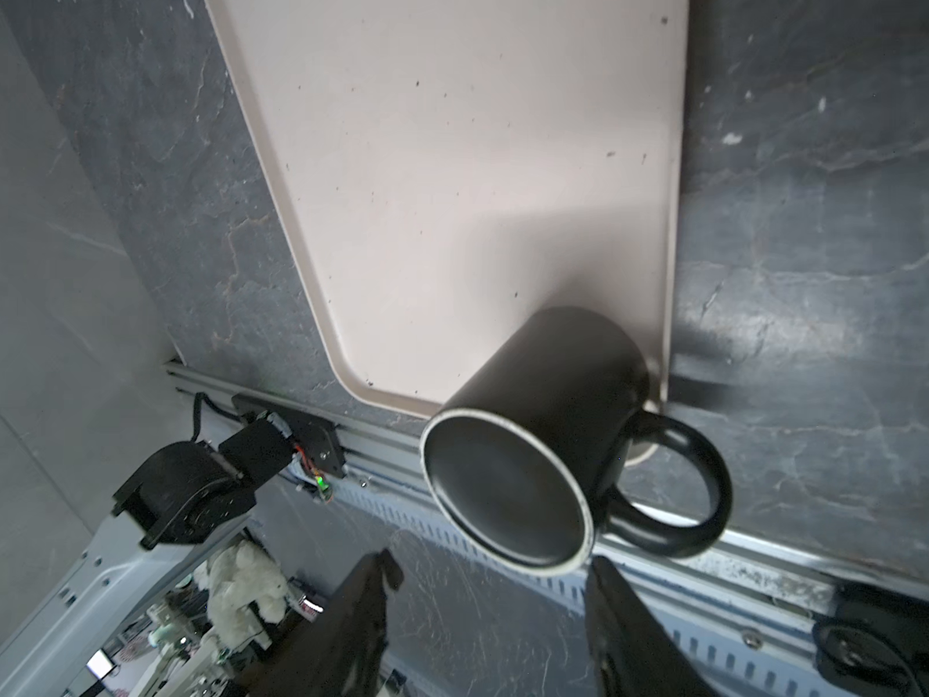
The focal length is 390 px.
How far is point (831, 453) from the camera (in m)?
0.18
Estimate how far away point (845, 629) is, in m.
0.20
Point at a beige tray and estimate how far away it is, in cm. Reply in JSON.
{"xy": [465, 134], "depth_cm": 20.3}
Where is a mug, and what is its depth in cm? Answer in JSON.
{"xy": [527, 441], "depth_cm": 13.9}
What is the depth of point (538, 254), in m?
0.21
